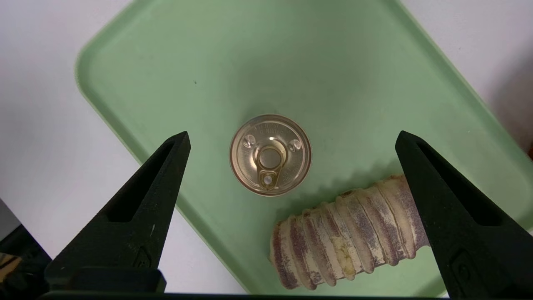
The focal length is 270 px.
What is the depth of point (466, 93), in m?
0.238
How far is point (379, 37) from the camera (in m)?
0.243
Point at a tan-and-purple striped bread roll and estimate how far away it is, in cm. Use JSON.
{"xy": [359, 232], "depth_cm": 21.0}
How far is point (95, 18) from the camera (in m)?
0.258
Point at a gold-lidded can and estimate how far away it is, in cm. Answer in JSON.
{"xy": [271, 145], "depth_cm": 21.9}
